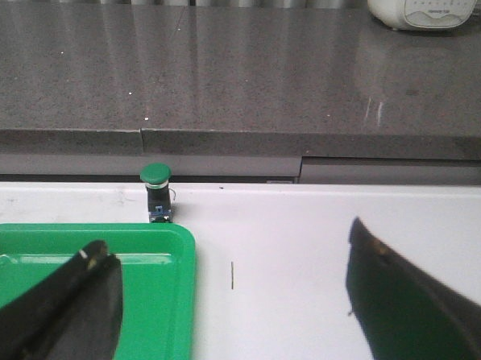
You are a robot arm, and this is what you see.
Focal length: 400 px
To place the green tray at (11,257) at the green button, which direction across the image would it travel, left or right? right
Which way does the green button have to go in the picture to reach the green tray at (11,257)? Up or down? down
